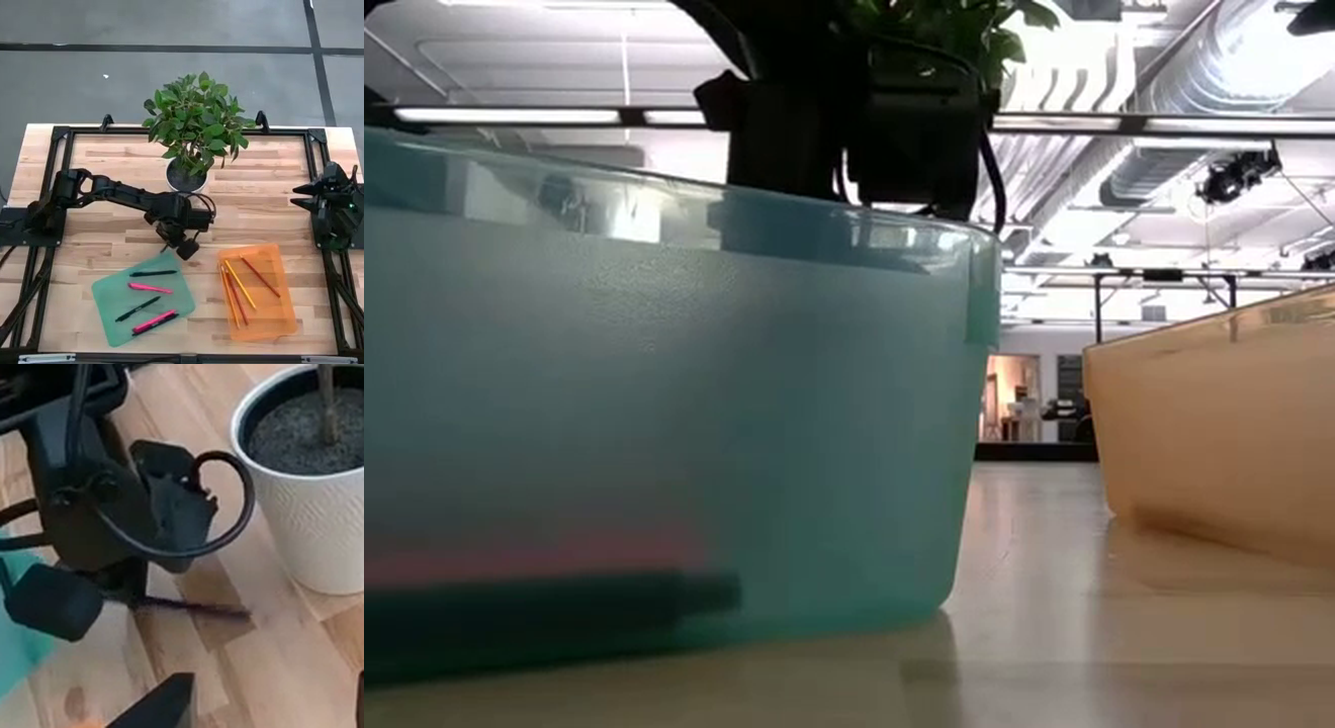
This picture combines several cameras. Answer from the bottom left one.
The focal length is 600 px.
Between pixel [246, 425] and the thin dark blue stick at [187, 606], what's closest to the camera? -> pixel [246, 425]
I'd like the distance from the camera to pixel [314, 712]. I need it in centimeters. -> 40.5 centimetres
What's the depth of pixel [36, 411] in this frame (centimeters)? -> 33.2 centimetres
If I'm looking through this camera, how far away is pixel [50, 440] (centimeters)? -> 32.7 centimetres
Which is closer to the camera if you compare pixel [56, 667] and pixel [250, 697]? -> pixel [250, 697]
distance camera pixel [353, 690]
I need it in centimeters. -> 40.9 centimetres
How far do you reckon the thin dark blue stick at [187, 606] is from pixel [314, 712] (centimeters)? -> 14.6 centimetres
